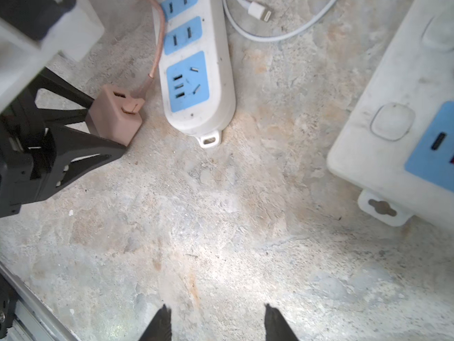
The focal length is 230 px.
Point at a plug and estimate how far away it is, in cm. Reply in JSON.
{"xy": [112, 120], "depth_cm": 20.9}
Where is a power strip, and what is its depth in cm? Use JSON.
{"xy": [195, 64], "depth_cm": 16.8}
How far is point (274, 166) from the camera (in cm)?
17.3
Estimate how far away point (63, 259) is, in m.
0.288
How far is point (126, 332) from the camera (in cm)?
24.2
